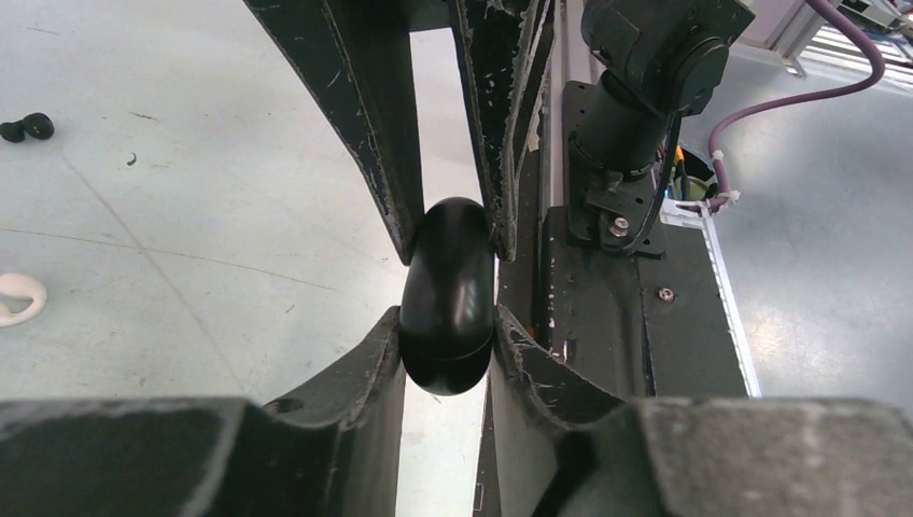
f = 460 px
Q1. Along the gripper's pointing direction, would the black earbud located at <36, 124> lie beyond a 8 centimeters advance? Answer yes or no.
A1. yes

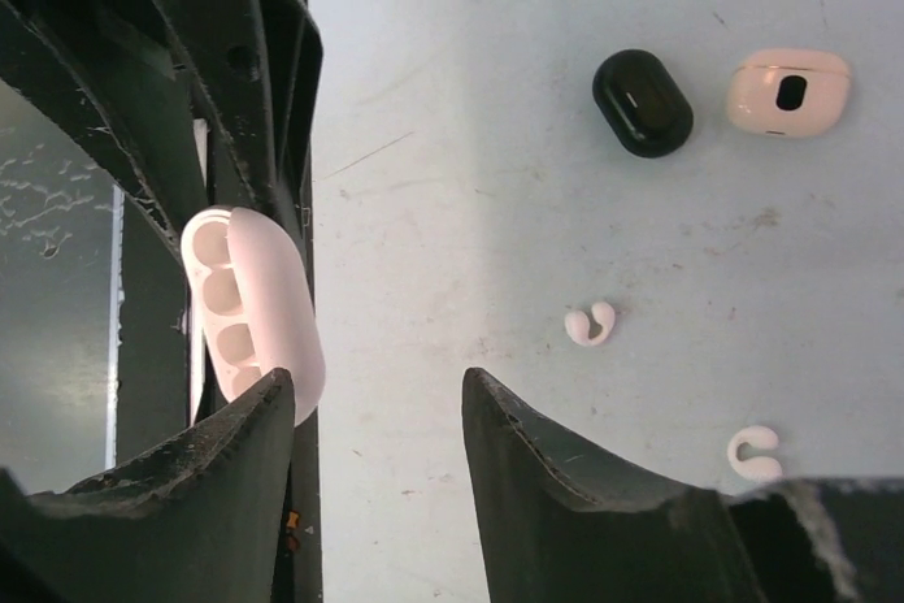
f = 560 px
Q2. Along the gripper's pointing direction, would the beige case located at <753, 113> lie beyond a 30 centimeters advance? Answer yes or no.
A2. no

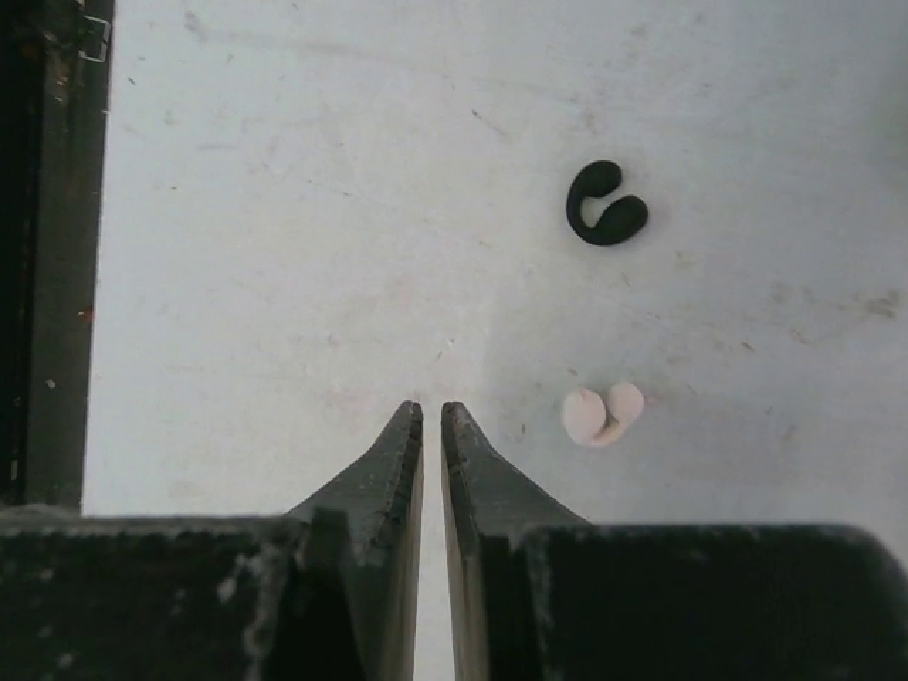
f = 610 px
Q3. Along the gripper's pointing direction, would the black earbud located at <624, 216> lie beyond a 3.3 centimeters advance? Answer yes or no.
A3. yes

